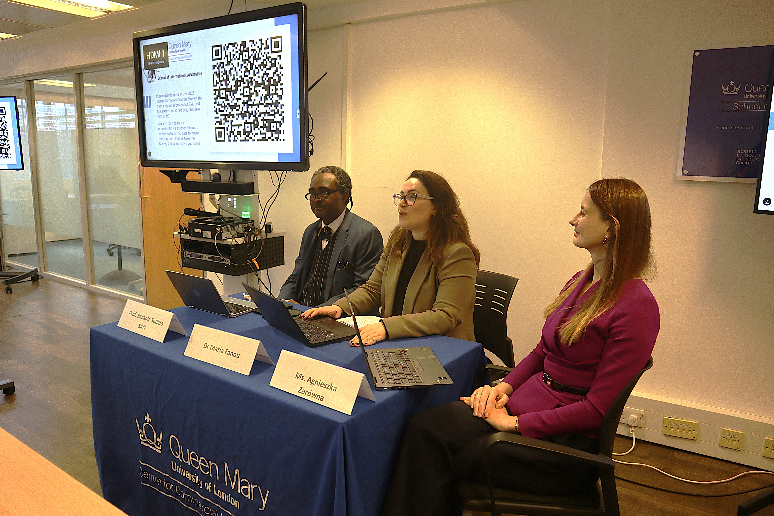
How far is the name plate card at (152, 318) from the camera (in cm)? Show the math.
Edges: (123, 310), (186, 334)
Actual size ~ 25.2 cm
Apparent size = sqrt((186 - 123)**2 + (334 - 310)**2) = 67 px
Focal length ~ 500 px
Distance = focal length * actual size / apparent size = 500 * 25.2 / 67 = 188.1 cm
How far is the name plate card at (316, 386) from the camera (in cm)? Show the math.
Edges: (275, 365), (375, 399)
Actual size ~ 28.1 cm
Apparent size = sqrt((375 - 275)**2 + (399 - 365)**2) = 106 px
Distance = focal length * actual size / apparent size = 500 * 28.1 / 106 = 132.5 cm
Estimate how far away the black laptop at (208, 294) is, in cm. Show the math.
Edges: (171, 283), (255, 307)
Actual size ~ 35.7 cm
Apparent size = sqrt((255 - 171)**2 + (307 - 283)**2) = 87 px
Distance = focal length * actual size / apparent size = 500 * 35.7 / 87 = 205.2 cm
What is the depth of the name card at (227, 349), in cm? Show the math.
Edges: (189, 336), (272, 363)
Actual size ~ 27.6 cm
Apparent size = sqrt((272 - 189)**2 + (363 - 336)**2) = 87 px
Distance = focal length * actual size / apparent size = 500 * 27.6 / 87 = 158.6 cm
